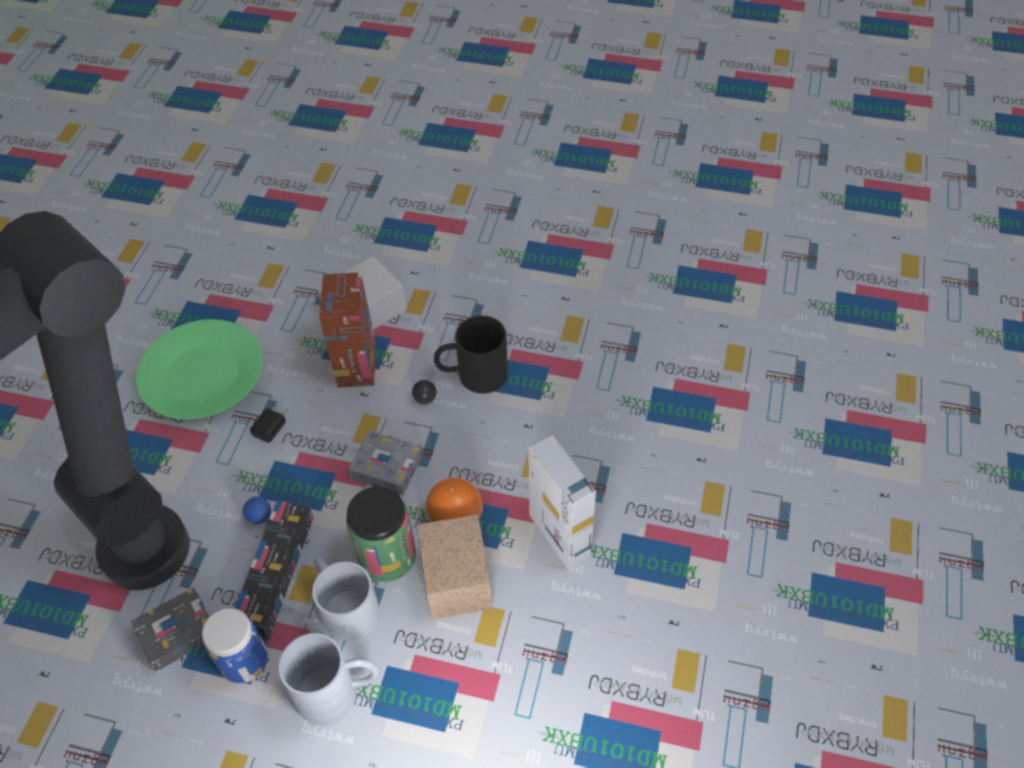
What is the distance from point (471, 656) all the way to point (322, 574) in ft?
0.74

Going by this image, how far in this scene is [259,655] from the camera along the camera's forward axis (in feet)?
4.38

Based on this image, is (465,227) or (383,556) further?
(465,227)

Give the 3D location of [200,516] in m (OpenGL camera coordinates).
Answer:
(-0.453, -0.193, -1.507)

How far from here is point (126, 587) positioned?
1.43 meters

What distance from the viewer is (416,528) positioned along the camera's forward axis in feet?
4.88

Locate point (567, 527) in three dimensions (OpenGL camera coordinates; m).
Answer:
(0.073, -0.187, -1.355)

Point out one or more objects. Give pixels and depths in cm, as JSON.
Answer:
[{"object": "jar", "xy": [381, 533], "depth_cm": 133.5}, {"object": "box", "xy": [348, 329], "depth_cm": 152.5}]

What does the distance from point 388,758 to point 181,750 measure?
26.3cm

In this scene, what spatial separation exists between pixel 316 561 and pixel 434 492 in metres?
0.18

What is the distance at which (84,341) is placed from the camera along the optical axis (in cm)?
112.1

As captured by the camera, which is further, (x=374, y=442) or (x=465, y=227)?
(x=465, y=227)

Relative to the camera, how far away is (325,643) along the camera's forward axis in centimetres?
129.1

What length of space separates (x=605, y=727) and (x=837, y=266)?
895 mm

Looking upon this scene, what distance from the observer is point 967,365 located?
5.370ft

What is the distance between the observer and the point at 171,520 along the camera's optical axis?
146.4 centimetres

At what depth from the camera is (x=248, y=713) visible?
133.3 cm

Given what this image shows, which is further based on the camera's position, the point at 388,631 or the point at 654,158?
the point at 654,158
